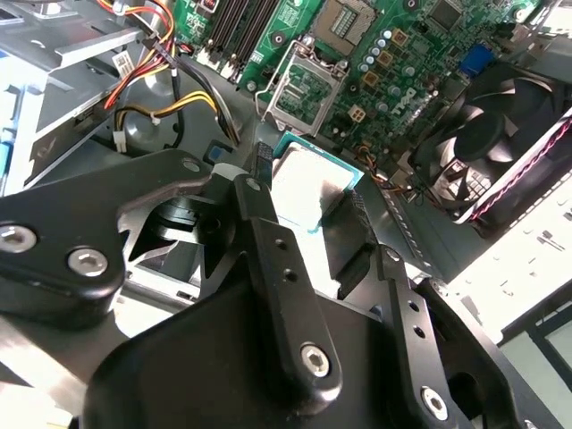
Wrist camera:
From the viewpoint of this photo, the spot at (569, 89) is 18.0 cm away.
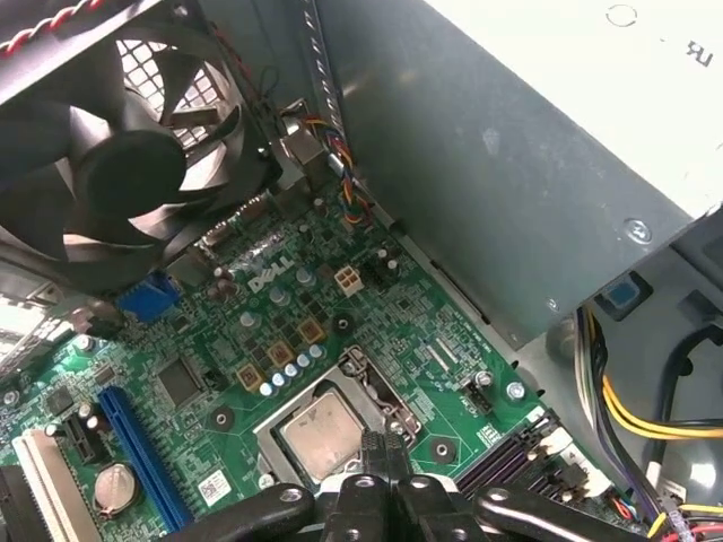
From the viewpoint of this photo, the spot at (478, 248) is 17.3 cm away.
